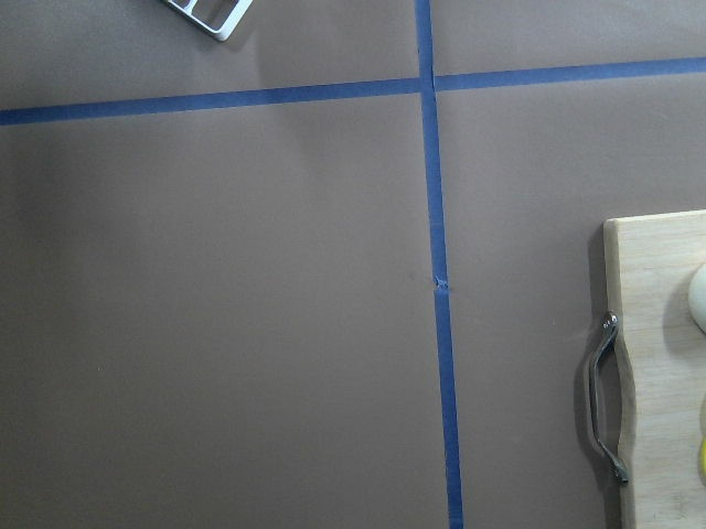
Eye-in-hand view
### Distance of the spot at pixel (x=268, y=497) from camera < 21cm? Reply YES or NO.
NO

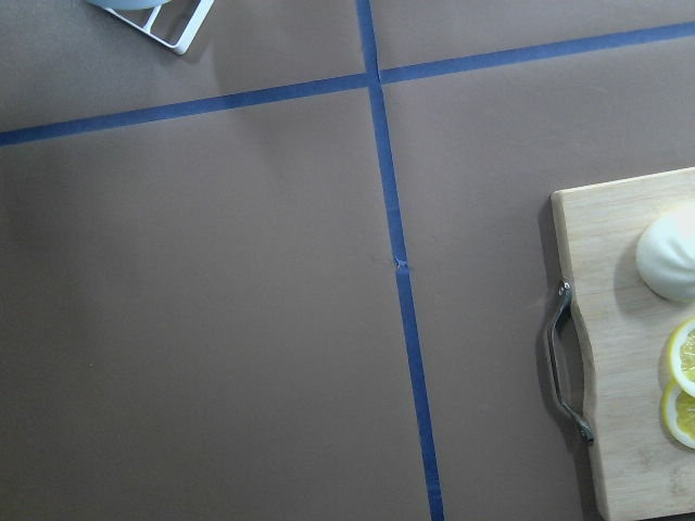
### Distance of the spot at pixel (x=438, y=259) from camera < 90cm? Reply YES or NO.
YES

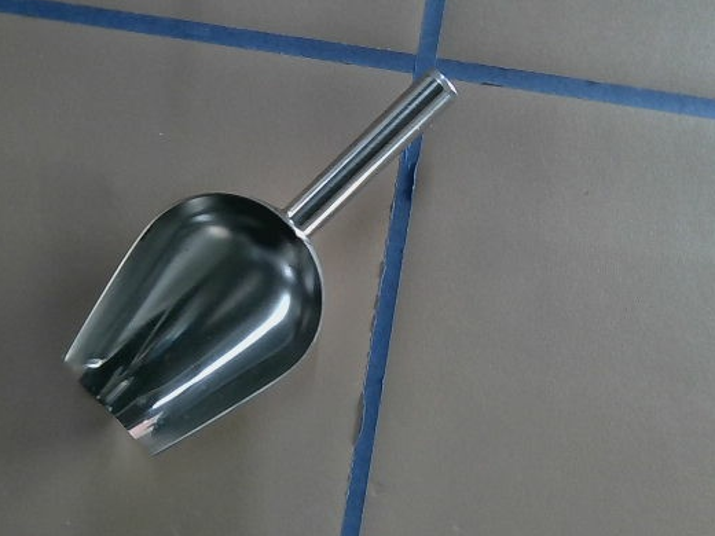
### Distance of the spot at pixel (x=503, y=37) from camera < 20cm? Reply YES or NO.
NO

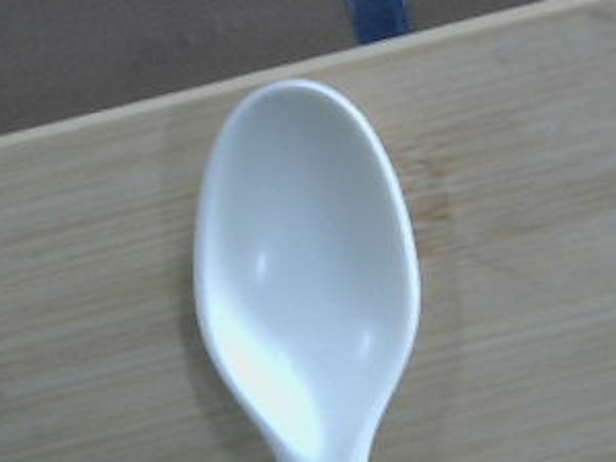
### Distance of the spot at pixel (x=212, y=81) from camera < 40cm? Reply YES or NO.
YES

